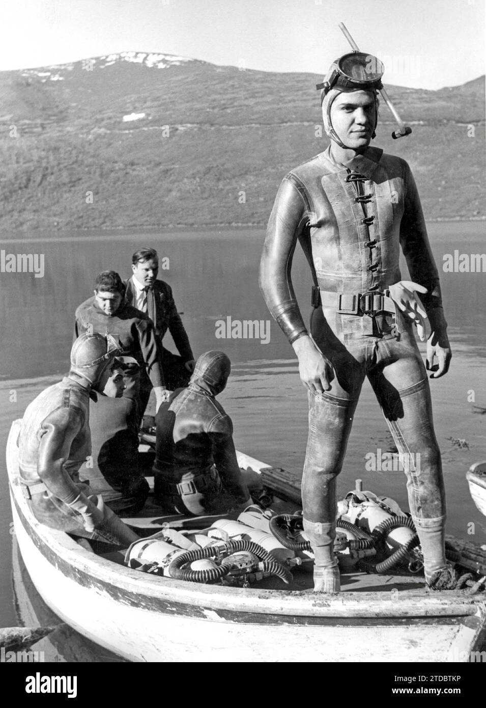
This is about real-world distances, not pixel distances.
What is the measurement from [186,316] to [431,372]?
15153 millimetres

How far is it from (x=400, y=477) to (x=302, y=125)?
59030 mm

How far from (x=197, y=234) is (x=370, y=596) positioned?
4769 cm

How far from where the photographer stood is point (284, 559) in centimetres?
555

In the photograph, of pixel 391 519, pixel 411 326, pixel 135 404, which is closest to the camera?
pixel 411 326

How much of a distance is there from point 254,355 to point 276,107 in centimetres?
5766

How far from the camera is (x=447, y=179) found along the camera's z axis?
5812 cm

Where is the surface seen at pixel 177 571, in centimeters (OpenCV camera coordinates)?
(-39, 128, 527)

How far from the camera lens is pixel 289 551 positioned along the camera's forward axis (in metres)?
5.60

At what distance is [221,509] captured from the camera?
661 centimetres

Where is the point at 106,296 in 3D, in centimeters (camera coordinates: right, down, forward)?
(-108, -45, 704)

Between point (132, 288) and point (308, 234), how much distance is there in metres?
3.33

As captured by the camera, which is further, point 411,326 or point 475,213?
point 475,213

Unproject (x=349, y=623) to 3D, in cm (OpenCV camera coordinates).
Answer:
(56, 142, 473)

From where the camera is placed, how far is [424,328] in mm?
4805

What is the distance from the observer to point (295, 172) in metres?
4.62

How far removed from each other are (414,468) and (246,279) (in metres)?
22.5

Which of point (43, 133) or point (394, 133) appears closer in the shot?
point (394, 133)

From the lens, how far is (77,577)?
5625mm

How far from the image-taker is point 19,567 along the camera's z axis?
7559mm

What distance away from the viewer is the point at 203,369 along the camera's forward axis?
21.0 feet

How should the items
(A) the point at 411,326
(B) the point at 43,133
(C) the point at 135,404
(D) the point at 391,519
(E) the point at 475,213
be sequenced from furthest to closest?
(B) the point at 43,133, (E) the point at 475,213, (C) the point at 135,404, (D) the point at 391,519, (A) the point at 411,326

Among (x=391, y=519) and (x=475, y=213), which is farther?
(x=475, y=213)
